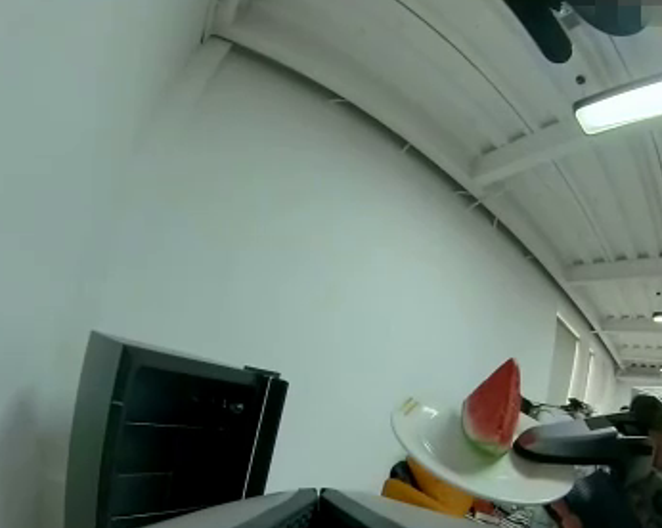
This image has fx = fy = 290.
What's the z-distance of pixel <456, 131> from the camera, in metres?
Around 2.159 m

How far does the fridge at pixel <167, 458> lie from the point of view of this shot, in metres?
Around 0.668 m

Which is closer: the plate at pixel <435, 437>, pixel <448, 368>?
The plate at pixel <435, 437>

Checking: how far is pixel <462, 385> from my camera right now, in metres?
Around 2.010 m

Looking at this photo, what's the depth of pixel <527, 293>, in metres?
Around 2.779 m

Pixel <471, 418> is how far from the camera, in metres?
Around 0.192 m

Pixel <83, 207> is how far from the camera, in metres?
Around 1.077 m

